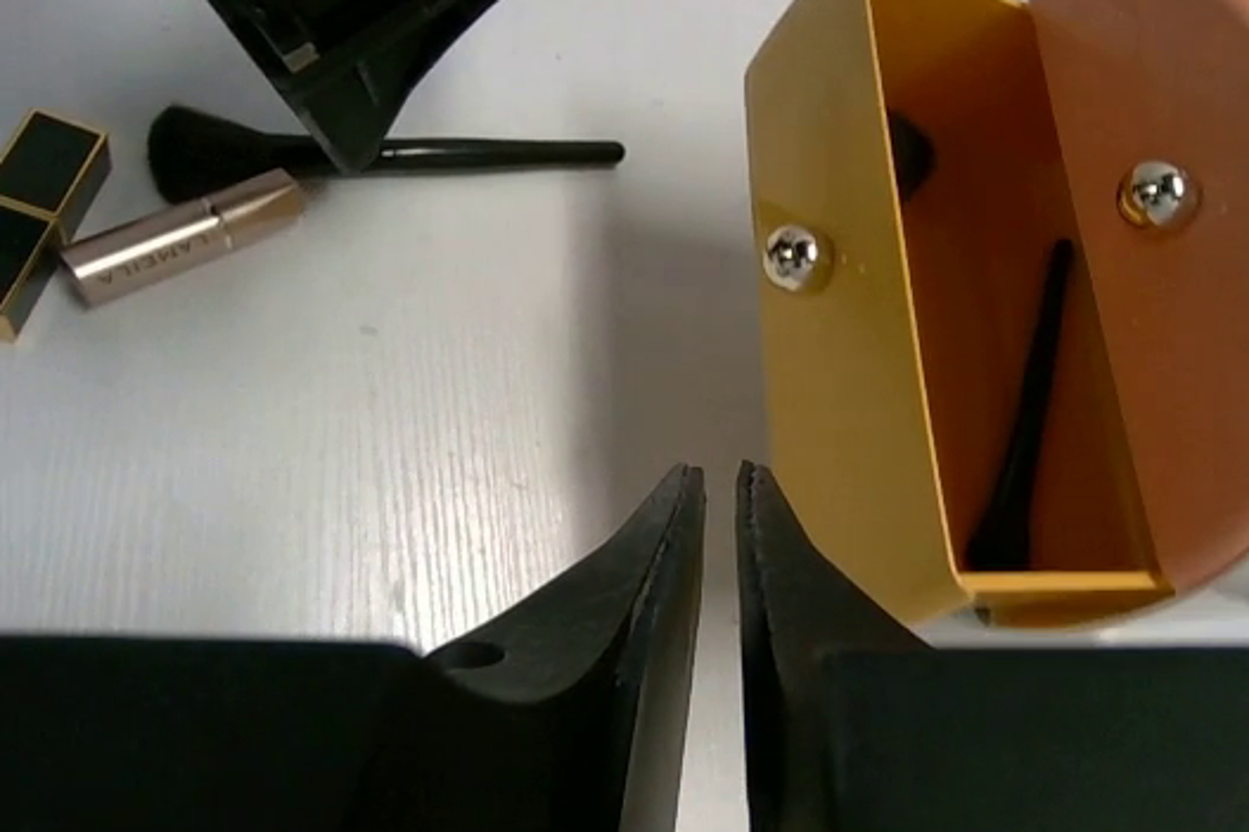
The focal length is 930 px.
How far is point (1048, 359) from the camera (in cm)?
37.4
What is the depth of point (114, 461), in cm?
30.3
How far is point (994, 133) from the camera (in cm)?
38.0
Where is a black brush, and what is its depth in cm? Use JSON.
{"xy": [202, 152], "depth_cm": 33.8}
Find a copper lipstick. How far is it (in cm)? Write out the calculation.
Position in the image: (155, 247)
Edges: (176, 208), (197, 266)
Span in pixels = √((197 - 176)² + (266 - 208)²) = 62 px
True span ≈ 2.1 cm
Depth = focal length × true span / span in pixels = 930 × 2.1 / 62 = 31.5 cm
